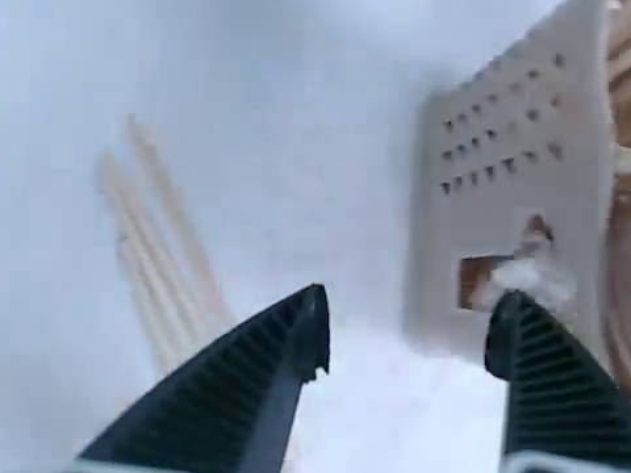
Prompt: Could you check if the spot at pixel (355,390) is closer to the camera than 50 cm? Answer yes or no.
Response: yes

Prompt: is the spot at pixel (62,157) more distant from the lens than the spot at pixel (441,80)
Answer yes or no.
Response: no

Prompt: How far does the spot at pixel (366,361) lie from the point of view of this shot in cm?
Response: about 34.1 cm

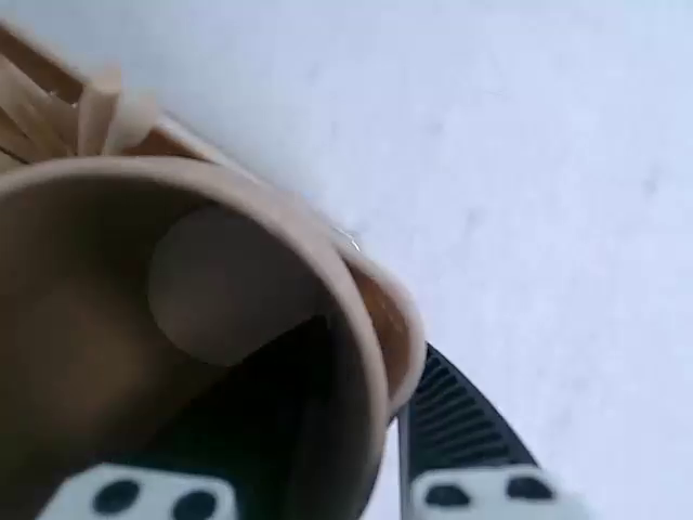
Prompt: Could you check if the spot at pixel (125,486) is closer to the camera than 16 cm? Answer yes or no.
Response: yes

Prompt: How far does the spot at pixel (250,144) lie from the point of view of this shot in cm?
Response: about 24.5 cm

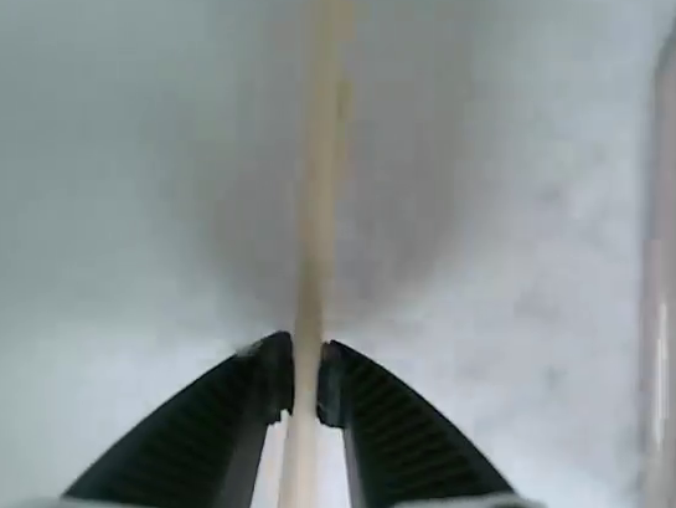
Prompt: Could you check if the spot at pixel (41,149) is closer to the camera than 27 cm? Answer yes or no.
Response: yes

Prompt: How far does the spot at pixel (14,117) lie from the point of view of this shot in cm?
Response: about 13.4 cm

